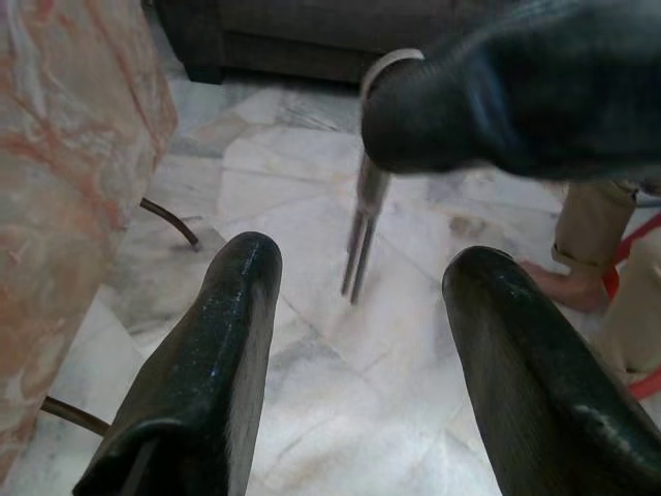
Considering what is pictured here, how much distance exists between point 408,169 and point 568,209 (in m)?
0.878

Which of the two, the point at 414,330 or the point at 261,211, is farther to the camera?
the point at 261,211

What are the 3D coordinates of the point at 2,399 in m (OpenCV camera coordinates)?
(-0.410, 0.190, 0.517)

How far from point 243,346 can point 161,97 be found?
0.950 meters

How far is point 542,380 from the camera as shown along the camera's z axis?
6.2cm

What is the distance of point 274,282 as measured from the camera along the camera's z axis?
0.096 m

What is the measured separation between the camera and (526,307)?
0.074 meters

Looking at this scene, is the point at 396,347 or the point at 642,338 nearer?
the point at 642,338

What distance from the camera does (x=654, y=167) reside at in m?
0.072

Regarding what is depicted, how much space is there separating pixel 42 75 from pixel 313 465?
741 millimetres

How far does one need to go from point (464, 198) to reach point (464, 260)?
114.6cm

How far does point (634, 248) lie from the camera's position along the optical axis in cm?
60.0

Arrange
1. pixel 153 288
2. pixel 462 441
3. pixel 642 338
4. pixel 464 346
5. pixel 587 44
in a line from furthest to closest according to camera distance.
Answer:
pixel 153 288
pixel 462 441
pixel 642 338
pixel 464 346
pixel 587 44

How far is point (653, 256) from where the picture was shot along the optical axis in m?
0.570

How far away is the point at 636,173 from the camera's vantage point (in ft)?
0.244

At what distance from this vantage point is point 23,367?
1.791 feet

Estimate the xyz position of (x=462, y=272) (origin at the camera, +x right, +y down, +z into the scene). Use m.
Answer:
(0.030, 0.006, 0.097)

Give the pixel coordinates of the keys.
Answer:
[360, 231]
